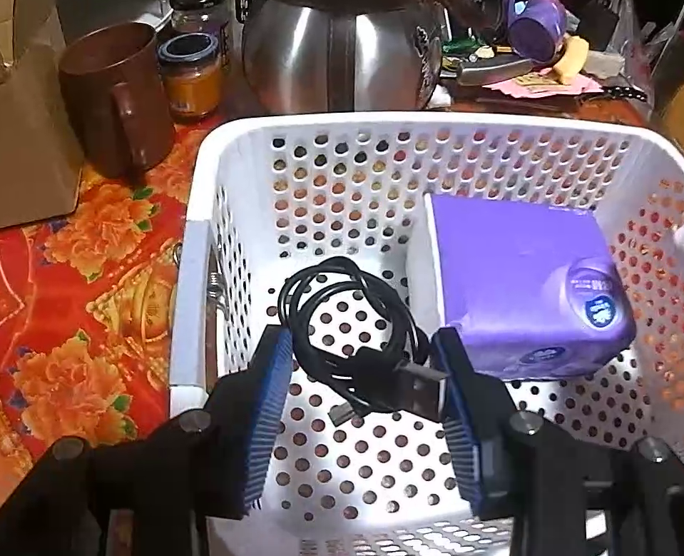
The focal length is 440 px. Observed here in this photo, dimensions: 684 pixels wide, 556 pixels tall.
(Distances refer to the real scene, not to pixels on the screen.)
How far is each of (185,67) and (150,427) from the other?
28.8cm

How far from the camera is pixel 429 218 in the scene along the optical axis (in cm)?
23.8

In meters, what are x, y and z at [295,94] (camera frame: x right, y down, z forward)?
(-0.032, -0.123, 0.279)

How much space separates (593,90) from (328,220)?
1.217 ft

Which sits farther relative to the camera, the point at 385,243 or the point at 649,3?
the point at 649,3

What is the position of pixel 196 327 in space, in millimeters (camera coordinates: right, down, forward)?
(-50, 18, 146)

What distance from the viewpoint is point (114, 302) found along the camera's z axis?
0.28m

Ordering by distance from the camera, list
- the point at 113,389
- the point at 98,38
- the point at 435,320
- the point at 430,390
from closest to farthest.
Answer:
the point at 430,390 → the point at 435,320 → the point at 113,389 → the point at 98,38

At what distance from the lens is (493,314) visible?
0.675 ft

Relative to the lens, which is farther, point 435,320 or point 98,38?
point 98,38

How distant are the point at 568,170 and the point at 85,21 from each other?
39.9cm

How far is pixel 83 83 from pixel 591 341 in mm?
369

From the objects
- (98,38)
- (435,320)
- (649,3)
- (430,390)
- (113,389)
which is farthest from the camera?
(649,3)

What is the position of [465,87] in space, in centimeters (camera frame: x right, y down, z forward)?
(12.7, -19.4, 41.0)

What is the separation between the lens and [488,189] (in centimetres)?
26.1

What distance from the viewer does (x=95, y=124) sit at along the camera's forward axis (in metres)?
0.29

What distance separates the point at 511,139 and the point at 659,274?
0.15m

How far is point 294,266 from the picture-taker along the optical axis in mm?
292

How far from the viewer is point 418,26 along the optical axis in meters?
0.27

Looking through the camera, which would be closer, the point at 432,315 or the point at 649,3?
the point at 432,315

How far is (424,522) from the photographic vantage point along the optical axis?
0.21 m

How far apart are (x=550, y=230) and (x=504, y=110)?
23.6 cm

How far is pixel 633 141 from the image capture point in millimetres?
236
